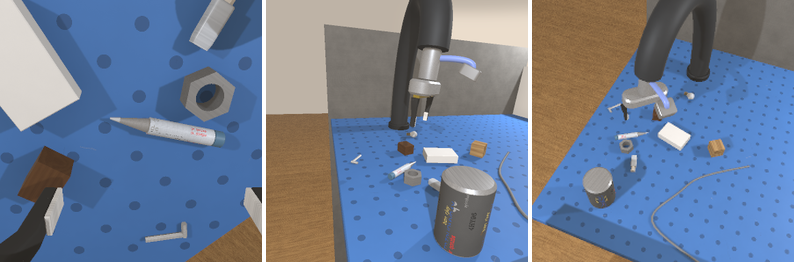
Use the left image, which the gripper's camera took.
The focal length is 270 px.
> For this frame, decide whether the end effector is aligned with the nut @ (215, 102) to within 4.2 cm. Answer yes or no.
no
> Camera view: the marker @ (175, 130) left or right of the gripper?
Compared with the jaws, the marker @ (175, 130) is off to the right.
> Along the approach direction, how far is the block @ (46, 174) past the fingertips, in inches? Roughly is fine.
Along where the gripper points, the separation between its tips and the block @ (46, 174) is 4 in.
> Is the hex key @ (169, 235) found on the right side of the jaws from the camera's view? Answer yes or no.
yes
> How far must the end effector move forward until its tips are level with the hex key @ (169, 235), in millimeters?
The approach depth from the fingertips to the hex key @ (169, 235) is about 131 mm.
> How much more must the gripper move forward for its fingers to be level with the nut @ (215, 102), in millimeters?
Depth-wise, along the approach, the nut @ (215, 102) lies in front of the fingers by 116 mm.
